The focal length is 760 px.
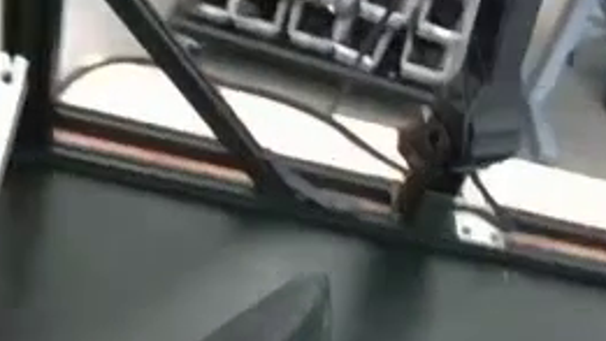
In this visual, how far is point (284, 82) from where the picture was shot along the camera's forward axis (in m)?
2.233

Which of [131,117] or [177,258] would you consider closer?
[177,258]

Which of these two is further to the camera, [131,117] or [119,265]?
[131,117]

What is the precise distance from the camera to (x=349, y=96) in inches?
89.51

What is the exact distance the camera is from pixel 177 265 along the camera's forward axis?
2.052 feet

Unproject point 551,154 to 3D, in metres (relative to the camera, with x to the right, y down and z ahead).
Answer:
(0.851, -0.055, 2.466)

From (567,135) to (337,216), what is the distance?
2.112m

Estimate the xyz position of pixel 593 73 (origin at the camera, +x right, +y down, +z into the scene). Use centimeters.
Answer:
(122.9, -41.3, 302.5)

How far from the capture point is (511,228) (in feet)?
2.427

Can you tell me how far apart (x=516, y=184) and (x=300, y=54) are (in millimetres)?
1547

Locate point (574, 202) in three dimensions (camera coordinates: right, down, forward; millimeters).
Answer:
(306, 37, 807)

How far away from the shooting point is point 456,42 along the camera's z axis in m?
2.209

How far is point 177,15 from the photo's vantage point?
7.522 feet

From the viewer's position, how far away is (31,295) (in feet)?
1.885

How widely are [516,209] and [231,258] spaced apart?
1.011ft

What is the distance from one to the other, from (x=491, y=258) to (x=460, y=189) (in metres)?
0.076

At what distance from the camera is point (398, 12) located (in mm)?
2211

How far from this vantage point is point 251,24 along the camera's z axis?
7.378 ft

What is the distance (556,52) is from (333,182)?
2.024 metres

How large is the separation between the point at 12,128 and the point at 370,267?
313 mm

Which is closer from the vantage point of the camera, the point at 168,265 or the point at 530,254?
the point at 168,265
